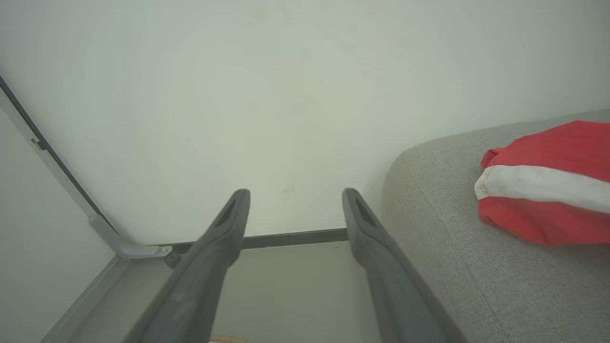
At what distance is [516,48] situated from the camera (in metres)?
0.407

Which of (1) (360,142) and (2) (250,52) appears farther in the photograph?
(1) (360,142)

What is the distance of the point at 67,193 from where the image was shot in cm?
70.3

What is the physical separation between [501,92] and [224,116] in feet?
1.945

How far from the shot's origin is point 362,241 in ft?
0.267

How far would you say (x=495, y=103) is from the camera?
46.4 centimetres

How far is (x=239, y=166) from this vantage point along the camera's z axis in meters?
0.630

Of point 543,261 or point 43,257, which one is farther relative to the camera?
point 43,257

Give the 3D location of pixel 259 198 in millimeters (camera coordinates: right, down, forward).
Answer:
(-131, 28, 687)

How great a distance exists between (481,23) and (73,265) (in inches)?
46.95

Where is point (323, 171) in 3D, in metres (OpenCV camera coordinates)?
(0.049, -0.047, 0.609)

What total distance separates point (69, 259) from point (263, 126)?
0.732 m

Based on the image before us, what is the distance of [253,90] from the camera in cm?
51.3

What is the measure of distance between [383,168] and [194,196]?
0.550 meters

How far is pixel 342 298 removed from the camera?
591 millimetres

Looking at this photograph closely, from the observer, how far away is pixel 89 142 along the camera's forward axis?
2.113 ft

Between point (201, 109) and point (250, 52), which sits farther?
point (201, 109)
